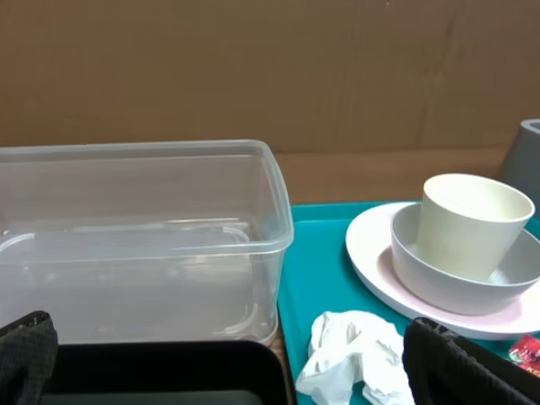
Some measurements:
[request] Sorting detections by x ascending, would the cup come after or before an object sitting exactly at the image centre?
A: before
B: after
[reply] B
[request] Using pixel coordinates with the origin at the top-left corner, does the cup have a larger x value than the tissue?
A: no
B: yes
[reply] B
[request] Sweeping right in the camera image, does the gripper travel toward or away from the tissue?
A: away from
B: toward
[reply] B
